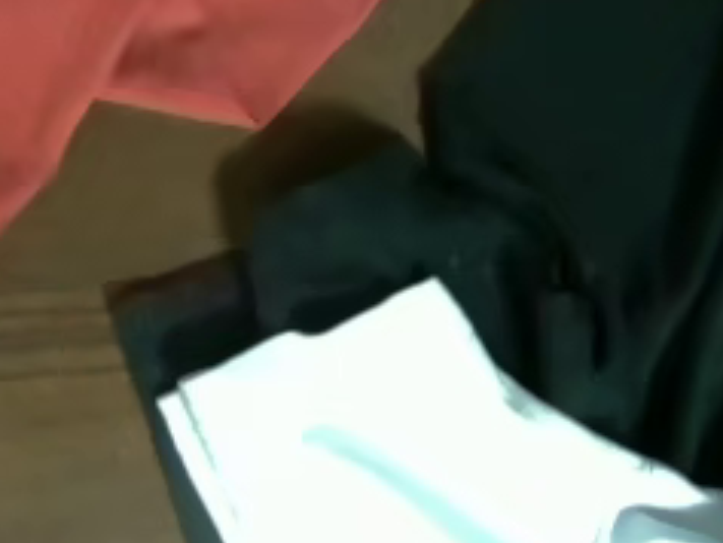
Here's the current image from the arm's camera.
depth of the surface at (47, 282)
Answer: 30.7 cm.
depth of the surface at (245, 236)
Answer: 31.2 cm.
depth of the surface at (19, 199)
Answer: 30.2 cm.
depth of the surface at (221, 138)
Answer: 30.5 cm.
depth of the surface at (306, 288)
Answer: 31.6 cm.
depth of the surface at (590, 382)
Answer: 33.2 cm.
